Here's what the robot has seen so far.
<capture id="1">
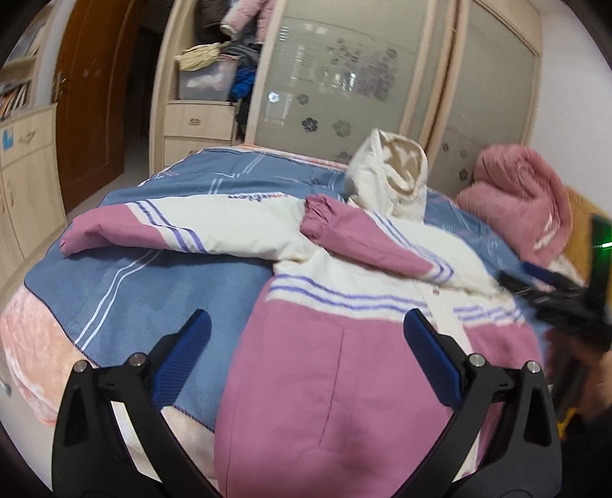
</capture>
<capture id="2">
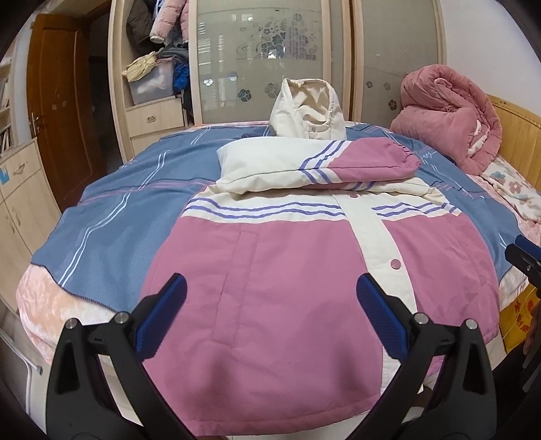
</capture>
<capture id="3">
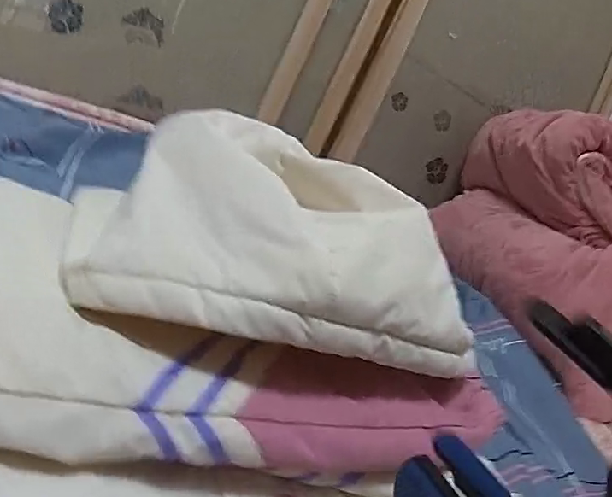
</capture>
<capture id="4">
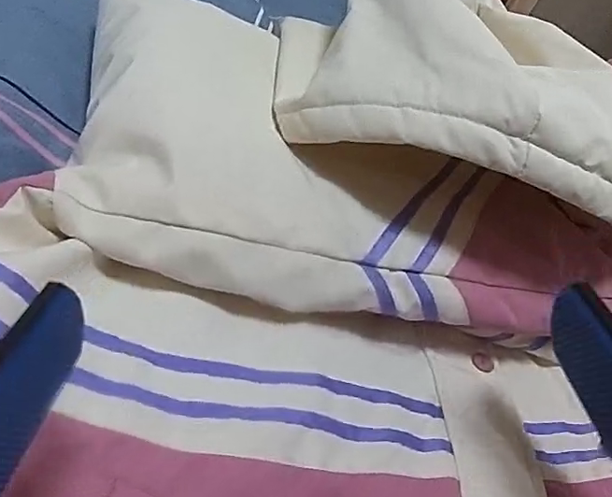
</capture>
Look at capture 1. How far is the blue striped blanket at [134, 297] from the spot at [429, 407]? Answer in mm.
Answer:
347 mm
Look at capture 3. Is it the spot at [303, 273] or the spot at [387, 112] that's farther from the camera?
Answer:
The spot at [387, 112]
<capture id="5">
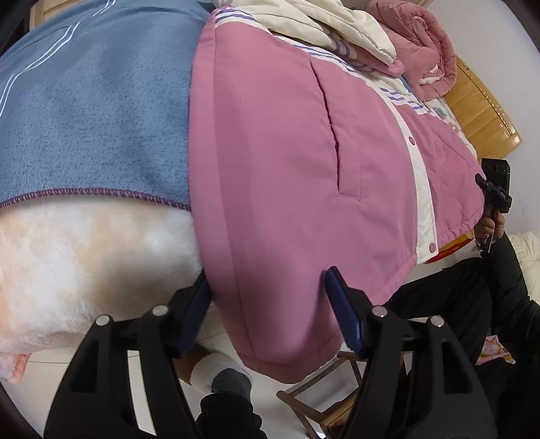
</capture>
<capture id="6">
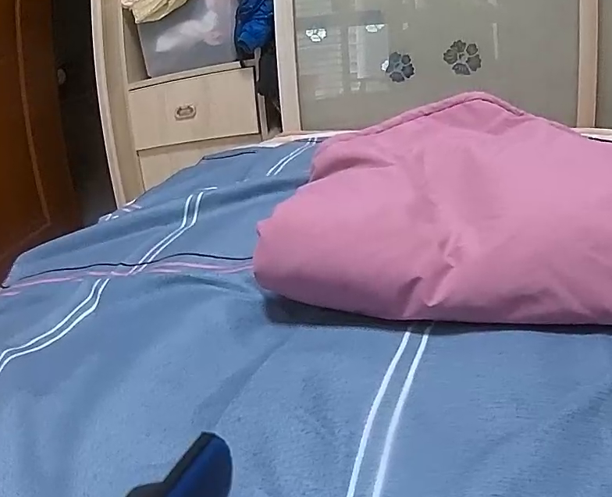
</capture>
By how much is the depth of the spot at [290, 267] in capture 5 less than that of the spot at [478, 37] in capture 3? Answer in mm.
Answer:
1140 mm
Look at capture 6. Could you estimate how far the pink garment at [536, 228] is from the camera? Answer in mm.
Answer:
305 mm
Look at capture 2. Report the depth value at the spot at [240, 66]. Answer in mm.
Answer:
937 mm
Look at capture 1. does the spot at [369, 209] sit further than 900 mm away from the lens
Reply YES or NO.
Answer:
NO
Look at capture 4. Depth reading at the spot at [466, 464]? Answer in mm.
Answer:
254 mm
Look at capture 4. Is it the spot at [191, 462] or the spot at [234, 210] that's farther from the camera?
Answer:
The spot at [234, 210]
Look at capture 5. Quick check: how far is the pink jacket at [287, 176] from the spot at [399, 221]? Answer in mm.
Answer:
116 mm
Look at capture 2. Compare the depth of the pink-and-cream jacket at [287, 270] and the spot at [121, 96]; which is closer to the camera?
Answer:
The pink-and-cream jacket at [287, 270]
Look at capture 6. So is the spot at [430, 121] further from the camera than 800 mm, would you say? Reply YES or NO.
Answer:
NO
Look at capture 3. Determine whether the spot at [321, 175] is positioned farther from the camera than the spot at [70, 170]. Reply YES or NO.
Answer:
NO
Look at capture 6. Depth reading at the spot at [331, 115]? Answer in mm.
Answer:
1224 mm
